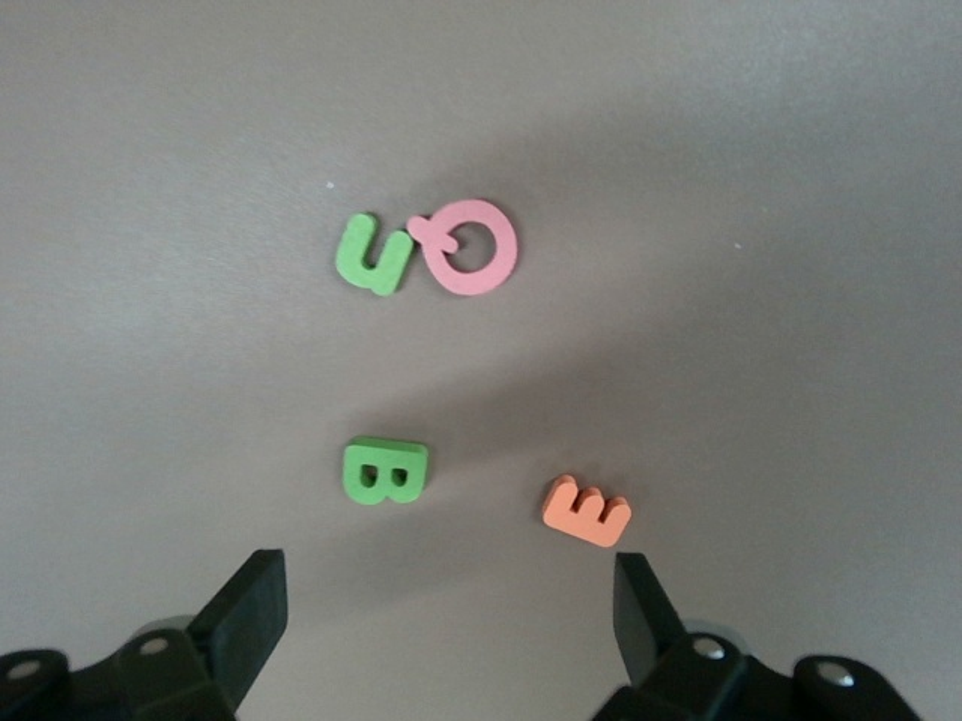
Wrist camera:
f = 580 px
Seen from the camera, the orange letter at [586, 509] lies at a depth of 9.0 in.
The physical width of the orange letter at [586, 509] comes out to 0.8 in.
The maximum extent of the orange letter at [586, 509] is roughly 1.4 in.
